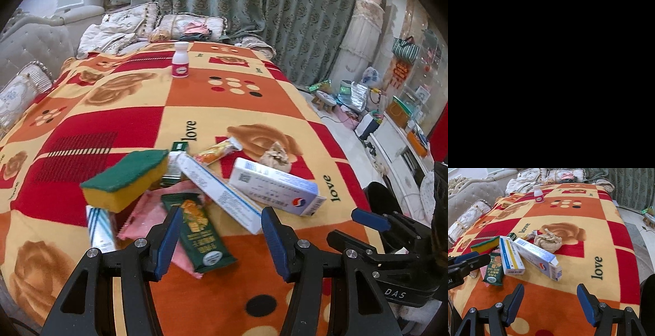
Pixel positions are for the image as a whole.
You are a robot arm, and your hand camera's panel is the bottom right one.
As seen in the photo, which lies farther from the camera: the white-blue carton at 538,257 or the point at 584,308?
white-blue carton at 538,257

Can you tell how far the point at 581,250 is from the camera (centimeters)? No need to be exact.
22

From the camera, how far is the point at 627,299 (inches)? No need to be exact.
5

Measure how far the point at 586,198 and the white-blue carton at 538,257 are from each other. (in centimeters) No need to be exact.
46

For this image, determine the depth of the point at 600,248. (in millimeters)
213

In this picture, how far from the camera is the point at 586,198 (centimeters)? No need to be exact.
45

